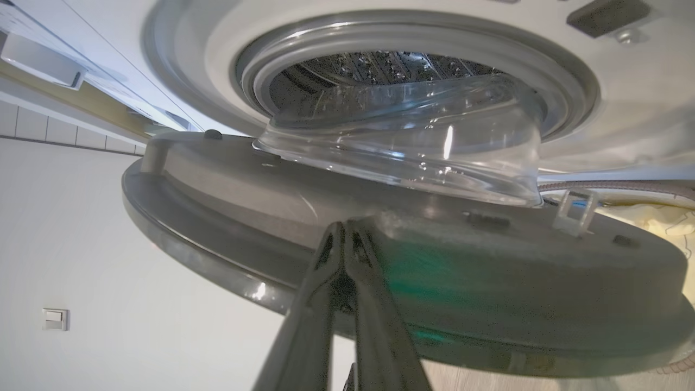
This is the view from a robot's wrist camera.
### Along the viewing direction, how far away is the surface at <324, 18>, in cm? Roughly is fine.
14 cm.

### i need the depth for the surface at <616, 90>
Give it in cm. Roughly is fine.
14 cm.

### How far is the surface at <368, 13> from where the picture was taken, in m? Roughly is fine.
0.13 m.

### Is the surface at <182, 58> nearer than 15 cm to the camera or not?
No.

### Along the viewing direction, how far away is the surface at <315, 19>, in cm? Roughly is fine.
14 cm.

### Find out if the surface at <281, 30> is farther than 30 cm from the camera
No.

